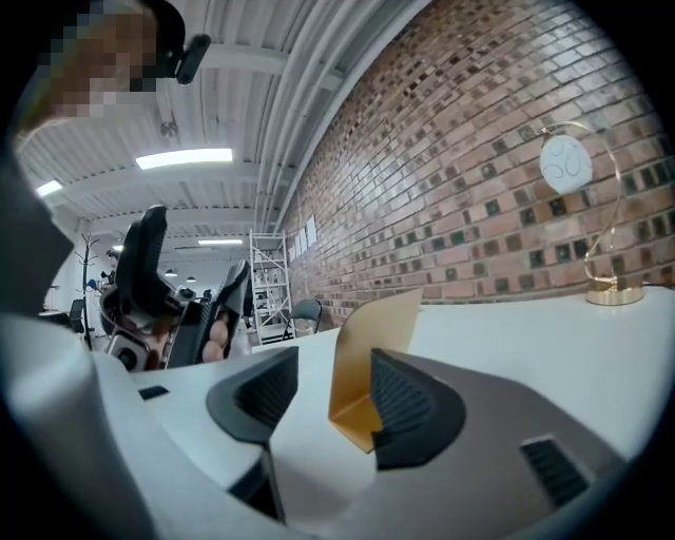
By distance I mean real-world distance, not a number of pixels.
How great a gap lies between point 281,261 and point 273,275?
1.602 ft

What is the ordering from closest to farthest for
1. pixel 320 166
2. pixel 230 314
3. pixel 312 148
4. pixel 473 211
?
pixel 230 314
pixel 473 211
pixel 320 166
pixel 312 148

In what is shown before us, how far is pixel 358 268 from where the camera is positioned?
39.77 inches

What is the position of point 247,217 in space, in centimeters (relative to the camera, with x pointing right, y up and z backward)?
(-212.7, 122.5, -344.3)

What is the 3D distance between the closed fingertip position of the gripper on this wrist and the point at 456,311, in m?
0.480

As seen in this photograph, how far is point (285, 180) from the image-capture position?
241.4 cm

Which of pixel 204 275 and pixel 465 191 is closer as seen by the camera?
pixel 465 191

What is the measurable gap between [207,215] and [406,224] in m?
4.155

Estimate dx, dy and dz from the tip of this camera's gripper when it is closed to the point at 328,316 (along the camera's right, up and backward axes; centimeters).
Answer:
(-6.2, -39.2, -132.3)

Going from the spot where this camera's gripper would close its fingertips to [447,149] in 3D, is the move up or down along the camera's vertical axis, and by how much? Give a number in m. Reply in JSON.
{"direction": "up", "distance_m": 0.510}

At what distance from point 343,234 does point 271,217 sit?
311.6 cm

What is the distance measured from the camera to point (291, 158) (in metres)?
2.241

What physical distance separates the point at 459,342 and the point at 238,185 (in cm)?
362.7

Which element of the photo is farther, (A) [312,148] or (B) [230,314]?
(A) [312,148]

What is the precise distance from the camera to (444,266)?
0.531 meters

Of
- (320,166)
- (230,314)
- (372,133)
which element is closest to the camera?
(230,314)

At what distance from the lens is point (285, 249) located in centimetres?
273.3

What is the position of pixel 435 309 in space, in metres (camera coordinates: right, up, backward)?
(0.339, -0.140, -0.484)

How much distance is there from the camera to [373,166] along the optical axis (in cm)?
80.6

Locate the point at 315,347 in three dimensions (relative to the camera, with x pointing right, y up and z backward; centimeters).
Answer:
(-4.6, -18.2, -34.4)

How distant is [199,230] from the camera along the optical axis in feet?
11.459

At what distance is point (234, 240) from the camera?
3667 millimetres

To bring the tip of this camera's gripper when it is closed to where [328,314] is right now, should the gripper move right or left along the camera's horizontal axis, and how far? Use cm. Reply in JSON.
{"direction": "left", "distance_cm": 6.1}

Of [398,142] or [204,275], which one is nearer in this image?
[398,142]

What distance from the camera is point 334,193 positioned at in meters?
1.207

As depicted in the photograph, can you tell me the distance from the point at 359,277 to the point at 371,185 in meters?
0.566

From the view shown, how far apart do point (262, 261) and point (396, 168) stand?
8.547 ft
